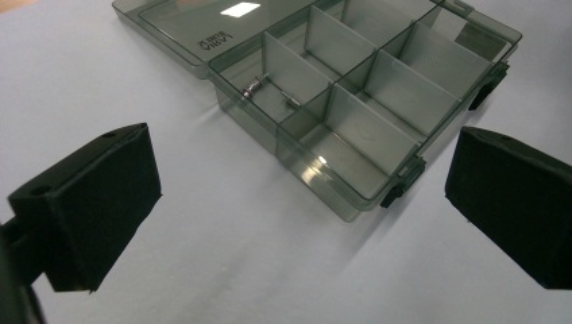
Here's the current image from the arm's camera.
Operator: in the picture how much farther away the surface at (382, 64) is than the surface at (317, 284)
A: 0.6 inches
B: 0.8 inches
C: 1.2 inches
D: 1.7 inches
Robot: D
Operator: in the picture how much farther away the surface at (310, 76) is than the surface at (424, 290)
Robot: 1.1 inches.
Operator: Tell me the distance from the camera to the surface at (370, 220).
A: 12.9 inches
B: 4.0 inches
C: 7.2 inches
D: 2.2 inches
Robot: C
Operator: Let me know the depth of the surface at (16, 143).
A: 15.2 inches
B: 7.5 inches
Robot: B
Operator: Let me know the depth of the surface at (178, 182).
A: 3.7 inches
B: 7.3 inches
C: 14.5 inches
Robot: B
Operator: Can you measure the surface at (370, 220) to the surface at (310, 76)?
A: 1.8 inches
B: 3.9 inches
Robot: B
Operator: In the actual world, the surface at (424, 290) is how far from the surface at (317, 284)?
A: 2.4 inches
B: 1.3 inches
C: 4.4 inches
Robot: A
